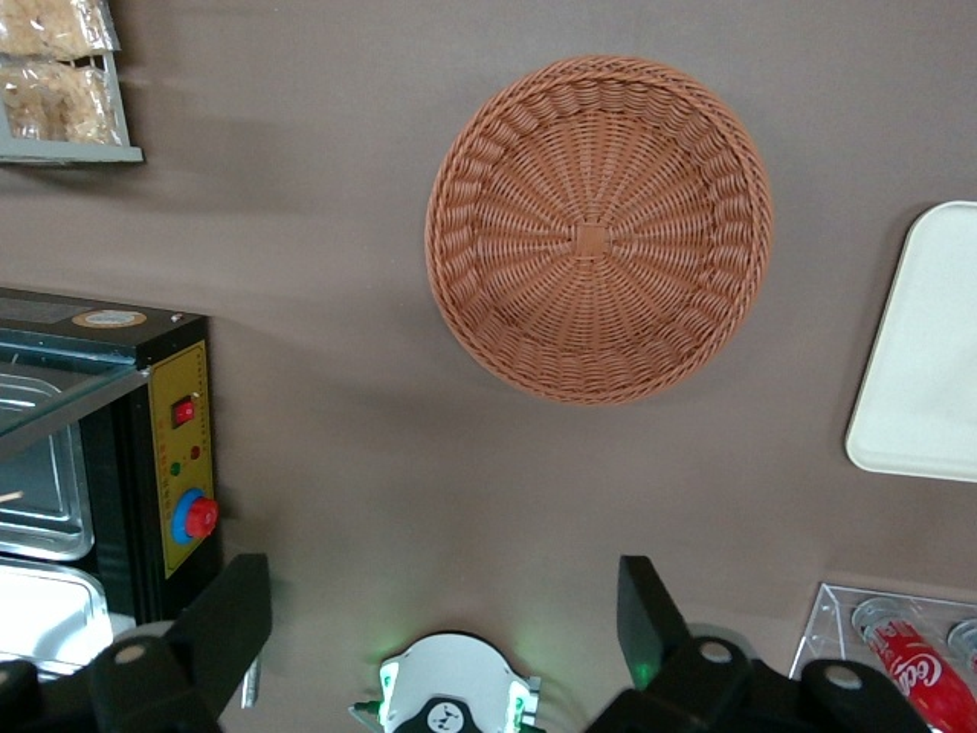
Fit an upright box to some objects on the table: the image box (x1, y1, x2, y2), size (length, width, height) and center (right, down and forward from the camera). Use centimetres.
- round brown wicker basket: [426, 57, 772, 405], [28.4, 28.0, 6.0], [9.3, -11.2, 53.1] cm

